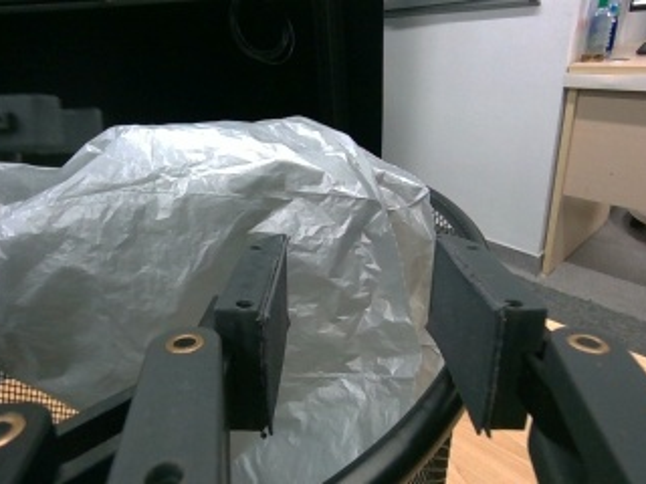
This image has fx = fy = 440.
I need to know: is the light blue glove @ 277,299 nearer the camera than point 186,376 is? light blue glove not visible
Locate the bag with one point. 178,232
